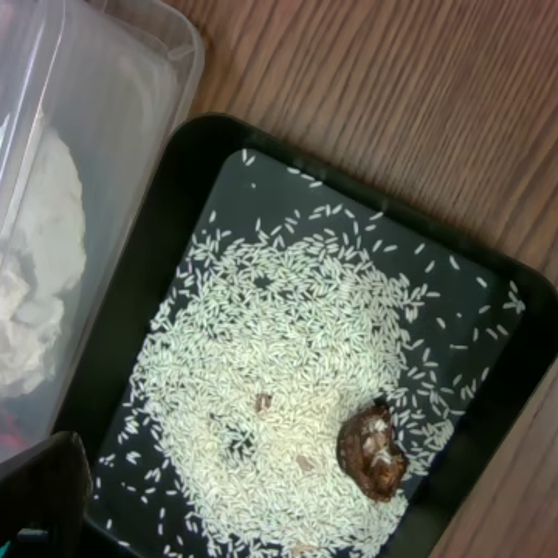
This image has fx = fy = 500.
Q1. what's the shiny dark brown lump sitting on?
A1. it's sitting on the spread-out white grains.

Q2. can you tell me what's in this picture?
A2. a black tray with rice-like white grains and a dark brown lump in it, on a wood-grain surface beside a clear plastic container.

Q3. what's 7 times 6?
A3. 42

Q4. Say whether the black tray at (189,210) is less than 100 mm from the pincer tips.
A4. No.

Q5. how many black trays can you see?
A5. just one

